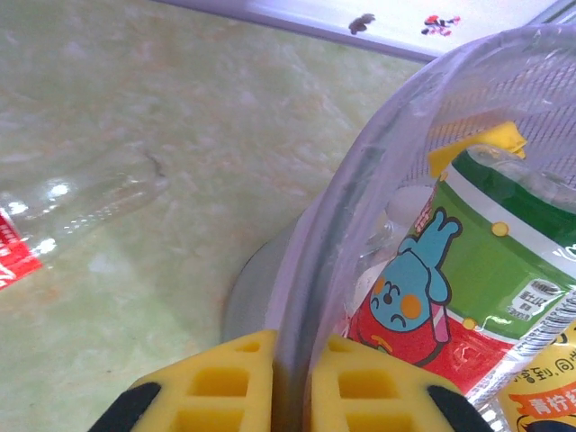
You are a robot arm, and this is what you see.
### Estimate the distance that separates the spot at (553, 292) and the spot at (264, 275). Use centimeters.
28.9 centimeters

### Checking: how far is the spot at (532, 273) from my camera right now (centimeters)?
10.4 centimeters

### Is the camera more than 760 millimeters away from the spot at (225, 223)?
No

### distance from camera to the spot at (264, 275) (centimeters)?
37.1 centimeters

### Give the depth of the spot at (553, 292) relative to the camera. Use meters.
0.105 meters

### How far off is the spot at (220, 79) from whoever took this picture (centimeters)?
42.0 centimeters

